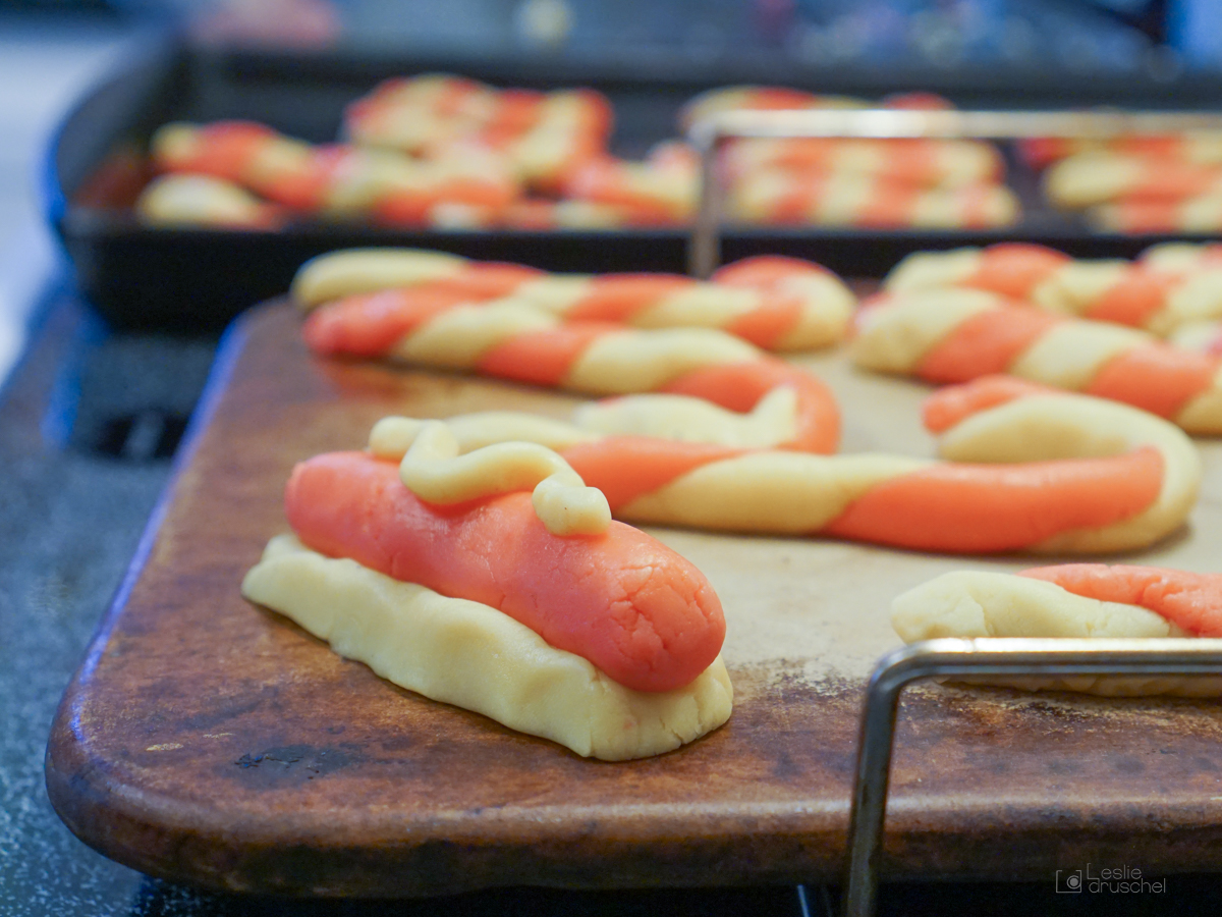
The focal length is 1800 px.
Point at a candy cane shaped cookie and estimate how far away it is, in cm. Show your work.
Position in the image: (878, 494)
Edge pixels: (371, 445), (1196, 488)
Span in pixels = √((1196 - 371)² + (488 - 445)²) = 826 px
True span ≈ 11.5 cm
Distance = focal length × true span / span in pixels = 1800 × 11.5 / 826 = 25.1 cm
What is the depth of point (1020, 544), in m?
0.247
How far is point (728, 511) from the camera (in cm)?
25.1
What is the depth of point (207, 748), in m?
0.206
